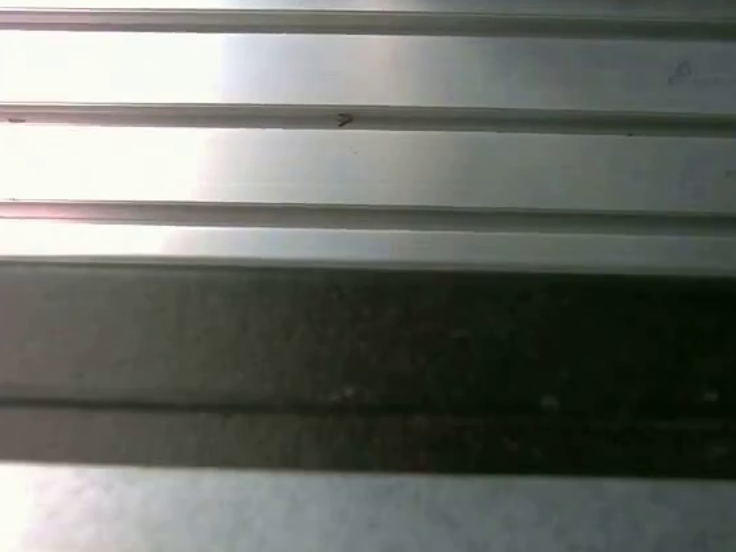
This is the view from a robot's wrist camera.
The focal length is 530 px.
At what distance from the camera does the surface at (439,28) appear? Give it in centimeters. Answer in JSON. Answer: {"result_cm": 21.2}
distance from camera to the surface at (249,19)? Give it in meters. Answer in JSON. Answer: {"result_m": 0.216}
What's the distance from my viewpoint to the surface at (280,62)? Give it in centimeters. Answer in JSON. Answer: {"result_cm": 21.4}
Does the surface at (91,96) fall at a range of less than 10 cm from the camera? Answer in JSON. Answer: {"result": false}
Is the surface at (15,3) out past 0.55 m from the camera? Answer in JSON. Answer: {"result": false}
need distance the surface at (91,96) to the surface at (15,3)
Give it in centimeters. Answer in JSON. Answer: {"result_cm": 5.4}
